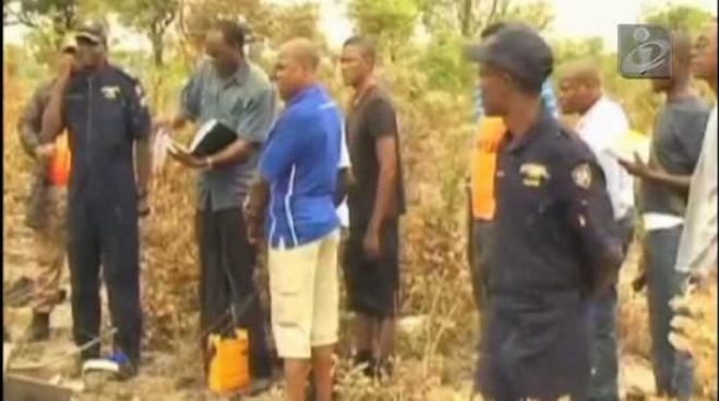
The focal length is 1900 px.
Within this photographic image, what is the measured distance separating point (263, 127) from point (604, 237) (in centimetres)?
260

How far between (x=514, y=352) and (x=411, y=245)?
2.98m

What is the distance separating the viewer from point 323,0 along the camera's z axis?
786 cm

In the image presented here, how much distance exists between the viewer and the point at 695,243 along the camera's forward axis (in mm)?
3613

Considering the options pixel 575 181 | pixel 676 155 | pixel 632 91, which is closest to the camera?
pixel 575 181

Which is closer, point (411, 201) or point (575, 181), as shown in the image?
point (575, 181)

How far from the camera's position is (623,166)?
18.1ft

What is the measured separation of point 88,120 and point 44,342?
838 millimetres

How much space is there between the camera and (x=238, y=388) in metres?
7.18

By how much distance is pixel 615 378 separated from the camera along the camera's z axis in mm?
6402

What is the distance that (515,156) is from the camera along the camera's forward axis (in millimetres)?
4691

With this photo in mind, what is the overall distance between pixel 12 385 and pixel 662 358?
234 cm

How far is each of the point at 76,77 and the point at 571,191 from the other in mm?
2875

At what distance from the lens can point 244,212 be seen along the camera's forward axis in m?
7.03

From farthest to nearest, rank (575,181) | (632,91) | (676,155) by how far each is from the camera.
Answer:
(632,91) > (676,155) > (575,181)

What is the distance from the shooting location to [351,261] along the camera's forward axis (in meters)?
7.21

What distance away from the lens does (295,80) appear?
6246 millimetres

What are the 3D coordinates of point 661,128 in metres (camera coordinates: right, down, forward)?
(1.01, -0.24, 6.34)

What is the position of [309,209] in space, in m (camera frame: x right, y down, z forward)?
(-0.17, 0.03, 6.29)

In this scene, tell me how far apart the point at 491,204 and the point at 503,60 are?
120cm

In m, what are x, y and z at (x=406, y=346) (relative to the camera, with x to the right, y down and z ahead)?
(0.18, 0.57, 7.39)

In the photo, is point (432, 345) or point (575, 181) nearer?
point (575, 181)
